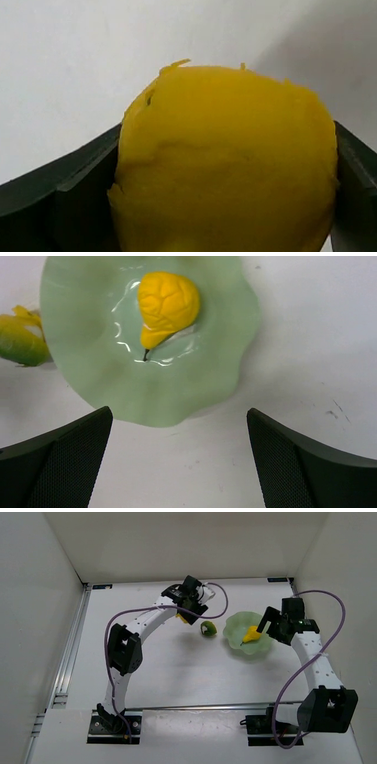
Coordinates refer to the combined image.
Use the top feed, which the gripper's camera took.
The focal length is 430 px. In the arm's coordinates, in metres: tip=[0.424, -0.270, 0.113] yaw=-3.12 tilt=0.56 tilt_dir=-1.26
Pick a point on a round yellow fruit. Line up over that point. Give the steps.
Round yellow fruit: pixel (223, 198)
Spot straight below the gripper: (232, 128)
Error right in the picture ≈ 0.008 m (measured parallel to the ground, though from here the point appears left of the landing spot)
Error up in the picture ≈ 0.007 m (measured parallel to the ground, though from here the point appears below the landing spot)
Picture right, in the arm's axes = (cos(yaw), sin(yaw)) = (cos(-3.12), sin(-3.12)) = (-1.000, -0.022)
Picture up, in the arm's axes = (-sin(yaw), cos(yaw)) = (0.022, -1.000)
Move = error right * picture right + error up * picture up = 0.008 * (-1.000, -0.022) + 0.007 * (0.022, -1.000) = (-0.008, -0.007) m
Target = tip + move = (0.424, -0.270) + (-0.008, -0.007) = (0.416, -0.277) m
Length of the move = sqrt((-0.008)^2 + (-0.007)^2) = 0.011 m
Lined up before moving (within 0.02 m)? 0.011 < 0.02, so yes
